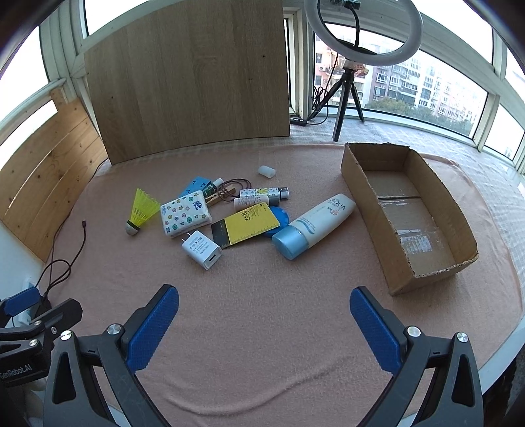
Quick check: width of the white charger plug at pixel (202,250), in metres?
approximately 0.036 metres

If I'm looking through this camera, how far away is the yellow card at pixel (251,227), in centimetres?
approximately 29.1 centimetres

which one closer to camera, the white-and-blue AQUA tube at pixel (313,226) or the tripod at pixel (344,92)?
the white-and-blue AQUA tube

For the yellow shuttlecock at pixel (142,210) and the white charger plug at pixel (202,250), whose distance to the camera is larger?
the yellow shuttlecock

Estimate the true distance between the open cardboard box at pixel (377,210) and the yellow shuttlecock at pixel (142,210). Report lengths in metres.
approximately 0.371 metres

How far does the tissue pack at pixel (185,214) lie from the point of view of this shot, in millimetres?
approximately 293 millimetres

